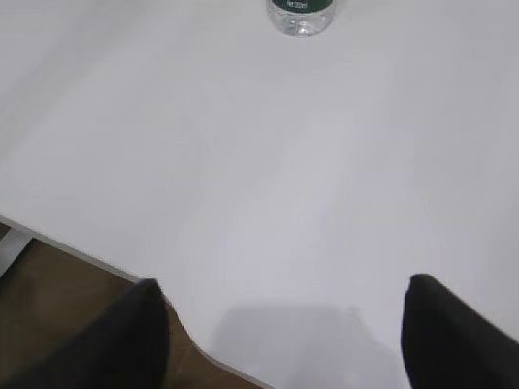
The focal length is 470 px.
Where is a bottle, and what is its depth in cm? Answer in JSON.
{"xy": [302, 18], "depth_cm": 40.7}
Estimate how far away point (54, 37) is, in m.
0.386
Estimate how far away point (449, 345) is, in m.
0.091
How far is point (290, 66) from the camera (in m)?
0.380
